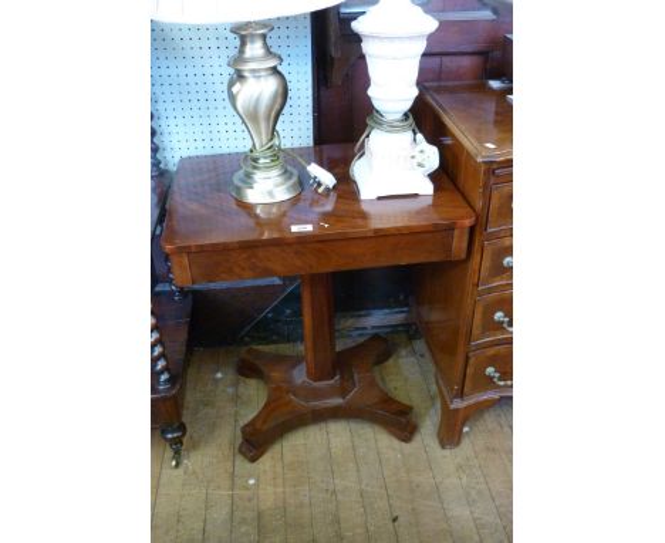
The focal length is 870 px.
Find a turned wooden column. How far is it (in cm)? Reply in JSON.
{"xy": [319, 326], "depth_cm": 191.5}
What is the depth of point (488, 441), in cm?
198.9
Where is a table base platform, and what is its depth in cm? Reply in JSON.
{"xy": [320, 395], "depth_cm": 200.0}
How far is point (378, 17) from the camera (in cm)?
152.7
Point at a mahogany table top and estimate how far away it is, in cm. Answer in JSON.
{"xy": [276, 221], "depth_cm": 158.8}
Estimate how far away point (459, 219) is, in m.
1.592
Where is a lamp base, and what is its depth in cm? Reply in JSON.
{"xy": [266, 185], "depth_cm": 164.1}
